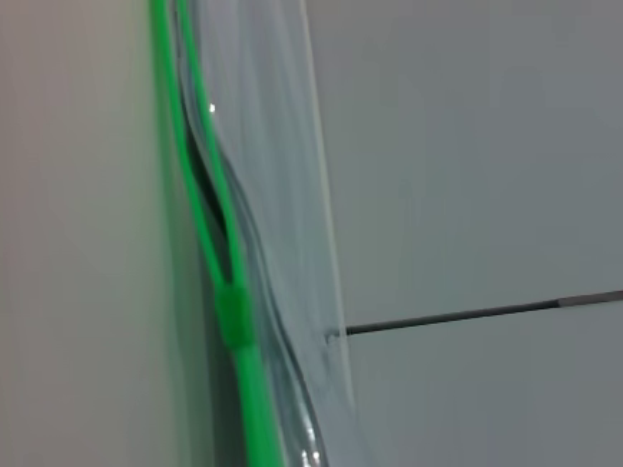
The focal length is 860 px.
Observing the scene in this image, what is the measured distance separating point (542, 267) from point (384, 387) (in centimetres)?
10.2

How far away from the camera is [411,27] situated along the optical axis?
1.594 feet

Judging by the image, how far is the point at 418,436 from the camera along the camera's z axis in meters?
0.432

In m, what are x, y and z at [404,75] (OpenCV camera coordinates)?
(0.051, -0.087, 0.480)

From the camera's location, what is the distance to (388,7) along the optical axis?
49.0cm

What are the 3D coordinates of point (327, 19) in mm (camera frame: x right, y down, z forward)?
(9, -119, 490)

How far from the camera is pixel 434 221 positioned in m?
0.460

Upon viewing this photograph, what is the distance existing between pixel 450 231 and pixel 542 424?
0.108 m

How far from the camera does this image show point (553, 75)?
0.470m

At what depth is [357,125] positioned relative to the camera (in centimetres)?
47.5

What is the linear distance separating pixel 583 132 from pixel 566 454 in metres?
0.166

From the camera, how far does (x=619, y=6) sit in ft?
1.550

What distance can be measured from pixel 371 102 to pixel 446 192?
65mm

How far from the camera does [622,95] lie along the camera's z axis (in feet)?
1.512
